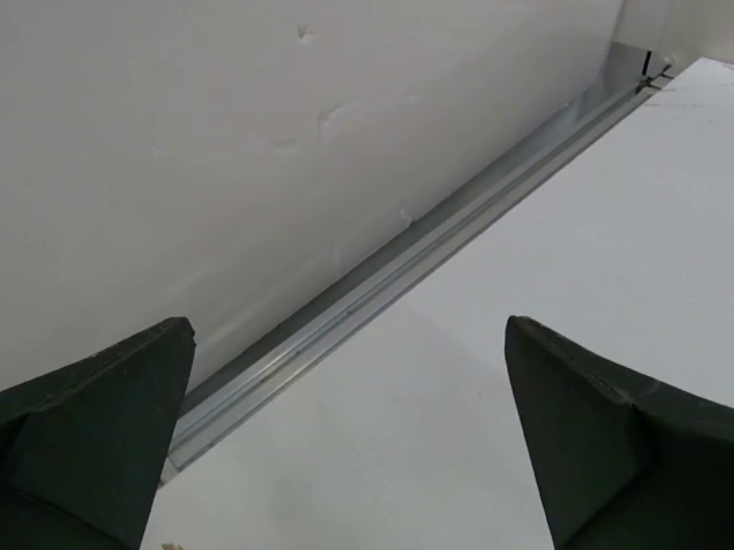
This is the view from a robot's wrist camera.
Comparing the surface at [467, 413] with the surface at [451, 103], the object at greater depth is the surface at [451, 103].
The camera is separated from the surface at [60, 262] by 265 millimeters.
Checking the surface at [421, 402] against the surface at [373, 233], the one with less depth is the surface at [421, 402].
Seen from the camera, the surface at [304, 38] lies at a depth of 302 millimeters.
The surface at [329, 3] lies at roughly 302 millimeters from the camera.
